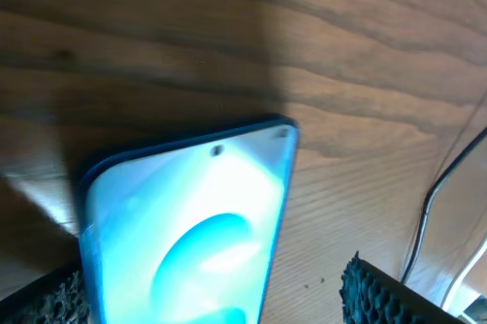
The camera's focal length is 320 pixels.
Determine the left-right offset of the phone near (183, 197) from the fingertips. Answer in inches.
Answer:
left by 0.4
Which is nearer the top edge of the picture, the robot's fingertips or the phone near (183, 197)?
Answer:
the phone near (183, 197)
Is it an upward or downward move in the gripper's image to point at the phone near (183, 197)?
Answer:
up
